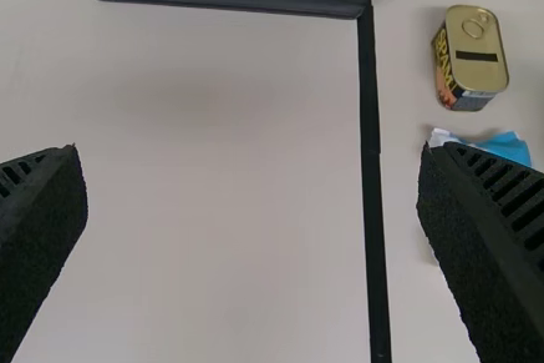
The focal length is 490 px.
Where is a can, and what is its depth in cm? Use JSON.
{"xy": [467, 45], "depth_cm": 48.1}
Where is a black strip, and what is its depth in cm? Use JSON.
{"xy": [367, 71], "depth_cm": 51.0}
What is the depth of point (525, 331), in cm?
6.6
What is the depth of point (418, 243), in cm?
43.9
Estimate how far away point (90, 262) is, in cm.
41.3
